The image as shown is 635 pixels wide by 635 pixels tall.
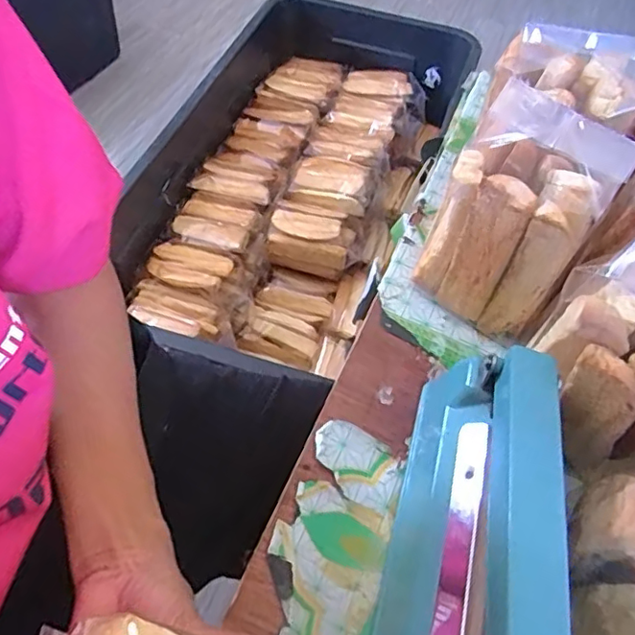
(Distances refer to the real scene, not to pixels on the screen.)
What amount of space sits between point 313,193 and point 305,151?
4.87 inches

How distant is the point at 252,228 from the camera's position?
1043 millimetres

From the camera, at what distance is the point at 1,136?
0.248 metres

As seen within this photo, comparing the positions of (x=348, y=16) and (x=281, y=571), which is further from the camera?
(x=348, y=16)

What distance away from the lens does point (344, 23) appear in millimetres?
1281

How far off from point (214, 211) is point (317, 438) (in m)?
0.706

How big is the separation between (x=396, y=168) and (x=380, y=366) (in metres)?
0.888

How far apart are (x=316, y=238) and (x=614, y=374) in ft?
2.479

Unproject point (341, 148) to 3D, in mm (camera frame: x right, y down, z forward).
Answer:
(52, -354, 1163)

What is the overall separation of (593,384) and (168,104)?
5.281 ft

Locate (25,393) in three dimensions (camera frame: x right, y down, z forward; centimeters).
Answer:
(-14.6, 3.7, 30.6)

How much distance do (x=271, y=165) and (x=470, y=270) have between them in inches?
30.07

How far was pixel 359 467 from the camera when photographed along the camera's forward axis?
16.61 inches

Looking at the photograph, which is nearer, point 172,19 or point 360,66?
point 360,66

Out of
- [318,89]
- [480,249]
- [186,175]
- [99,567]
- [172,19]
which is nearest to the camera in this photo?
[99,567]

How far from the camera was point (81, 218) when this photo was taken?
317 mm

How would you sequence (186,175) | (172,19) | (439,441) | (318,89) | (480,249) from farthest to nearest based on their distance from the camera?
(172,19) > (318,89) > (186,175) > (480,249) > (439,441)

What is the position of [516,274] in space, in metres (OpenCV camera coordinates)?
(0.150, -0.032, 0.421)

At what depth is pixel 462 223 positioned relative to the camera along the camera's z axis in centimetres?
42.4

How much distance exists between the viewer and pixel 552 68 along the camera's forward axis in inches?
17.84

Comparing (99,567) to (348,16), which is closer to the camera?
(99,567)

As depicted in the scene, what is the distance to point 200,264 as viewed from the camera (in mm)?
984

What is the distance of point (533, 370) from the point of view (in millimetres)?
341
